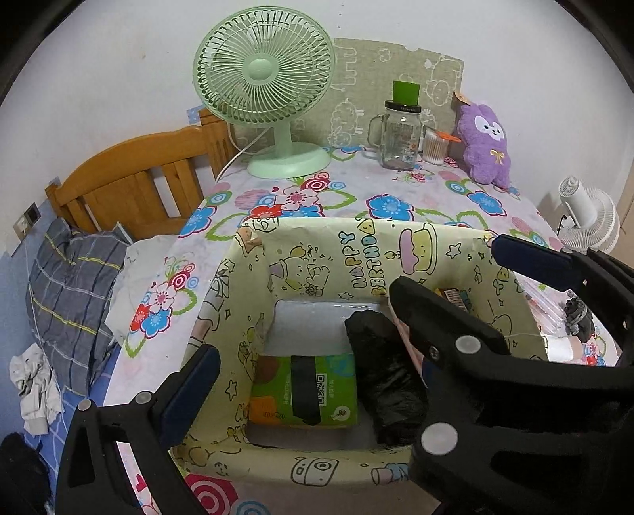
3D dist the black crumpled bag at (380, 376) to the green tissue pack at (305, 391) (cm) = 5
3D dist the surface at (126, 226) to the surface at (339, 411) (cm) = 94
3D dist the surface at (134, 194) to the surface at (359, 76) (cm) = 73
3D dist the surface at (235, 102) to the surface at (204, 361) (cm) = 36
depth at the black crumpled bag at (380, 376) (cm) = 15
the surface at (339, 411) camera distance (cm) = 14
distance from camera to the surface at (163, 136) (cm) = 46
